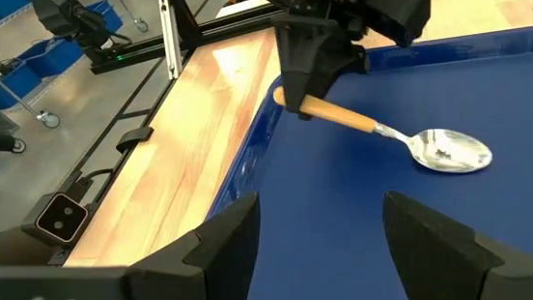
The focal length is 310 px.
1. What is the two-direction offset between the gripper axis and the blue tray located at (502, 85) (centimetres)?
20.3 right, 0.7 up
2. Give me the fingertip distance to the spoon located at (444, 149). Report lengths in centimetres.
20.3
